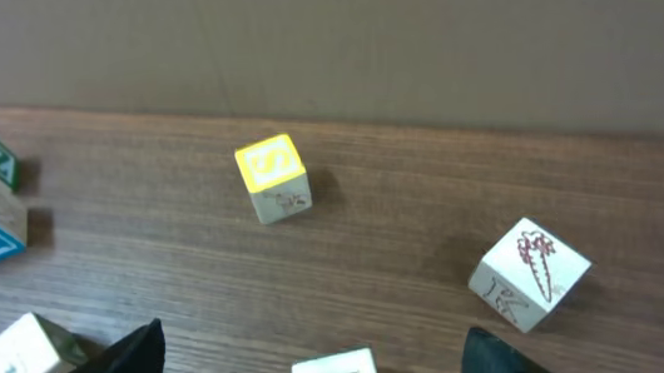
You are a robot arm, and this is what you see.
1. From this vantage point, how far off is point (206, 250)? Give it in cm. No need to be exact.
21
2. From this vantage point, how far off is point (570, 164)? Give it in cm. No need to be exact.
23
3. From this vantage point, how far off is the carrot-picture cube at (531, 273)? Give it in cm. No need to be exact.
16
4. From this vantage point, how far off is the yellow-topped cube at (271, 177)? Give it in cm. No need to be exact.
20
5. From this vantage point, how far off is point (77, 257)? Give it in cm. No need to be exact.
21
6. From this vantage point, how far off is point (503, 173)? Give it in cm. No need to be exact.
23
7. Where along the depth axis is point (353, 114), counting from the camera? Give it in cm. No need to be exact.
26
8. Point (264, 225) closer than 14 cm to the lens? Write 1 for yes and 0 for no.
0
